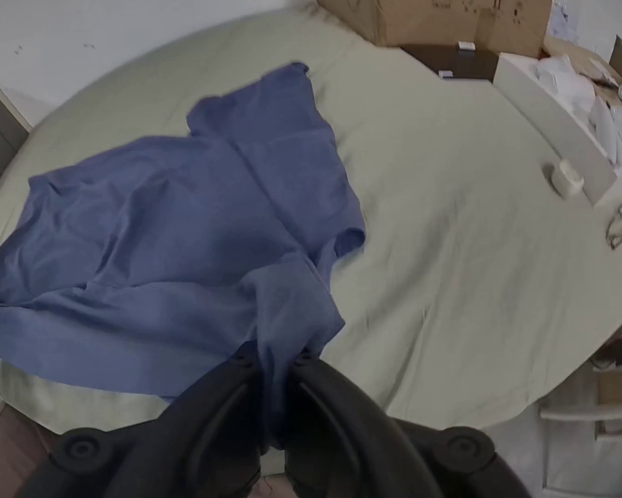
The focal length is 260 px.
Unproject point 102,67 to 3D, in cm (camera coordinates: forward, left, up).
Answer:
(67.1, 84.8, 77.4)

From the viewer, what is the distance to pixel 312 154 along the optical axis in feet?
0.843

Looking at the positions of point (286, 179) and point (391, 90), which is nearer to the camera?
point (286, 179)

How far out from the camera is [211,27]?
26.76 inches

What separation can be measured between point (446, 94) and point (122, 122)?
0.607 meters

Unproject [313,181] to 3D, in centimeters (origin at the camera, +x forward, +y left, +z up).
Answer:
(24.1, -0.3, 6.3)

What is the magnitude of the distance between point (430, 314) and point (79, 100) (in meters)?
1.203

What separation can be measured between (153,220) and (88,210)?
0.440 feet

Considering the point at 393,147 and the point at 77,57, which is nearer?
the point at 393,147

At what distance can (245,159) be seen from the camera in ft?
0.863

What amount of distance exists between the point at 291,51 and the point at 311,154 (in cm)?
36.0

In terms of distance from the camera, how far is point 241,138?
283 millimetres

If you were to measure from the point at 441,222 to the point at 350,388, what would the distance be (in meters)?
0.200

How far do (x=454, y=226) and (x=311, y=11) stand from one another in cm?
85.2

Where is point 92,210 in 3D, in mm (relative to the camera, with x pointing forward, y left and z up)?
(257, 282, 48)

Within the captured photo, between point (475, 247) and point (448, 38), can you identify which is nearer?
point (475, 247)

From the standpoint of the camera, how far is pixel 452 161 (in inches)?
10.36

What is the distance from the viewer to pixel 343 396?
0.072 metres

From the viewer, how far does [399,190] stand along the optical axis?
9.86 inches

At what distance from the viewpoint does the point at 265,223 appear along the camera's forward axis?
22.4cm

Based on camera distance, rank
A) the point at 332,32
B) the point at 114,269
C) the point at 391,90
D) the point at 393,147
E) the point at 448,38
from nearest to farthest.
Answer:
the point at 114,269 < the point at 393,147 < the point at 391,90 < the point at 448,38 < the point at 332,32

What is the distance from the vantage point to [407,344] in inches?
7.34

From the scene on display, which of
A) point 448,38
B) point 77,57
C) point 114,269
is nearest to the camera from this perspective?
point 114,269
